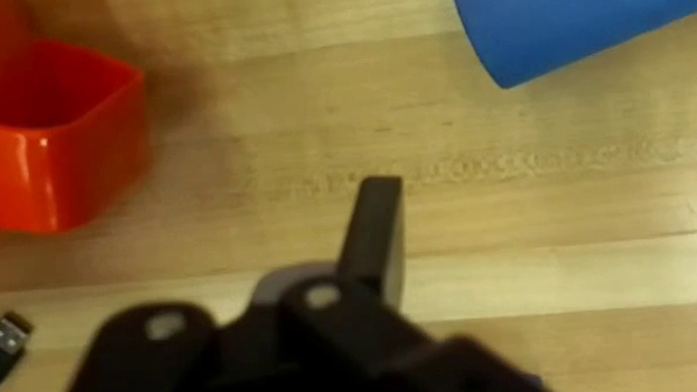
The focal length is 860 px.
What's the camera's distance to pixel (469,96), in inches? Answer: 10.6
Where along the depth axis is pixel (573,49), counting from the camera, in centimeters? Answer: 21.8
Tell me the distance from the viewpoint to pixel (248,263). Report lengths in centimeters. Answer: 32.0
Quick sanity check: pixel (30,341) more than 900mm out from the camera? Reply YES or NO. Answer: NO.
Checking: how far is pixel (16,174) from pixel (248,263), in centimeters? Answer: 10.1
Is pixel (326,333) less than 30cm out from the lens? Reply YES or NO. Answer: YES.
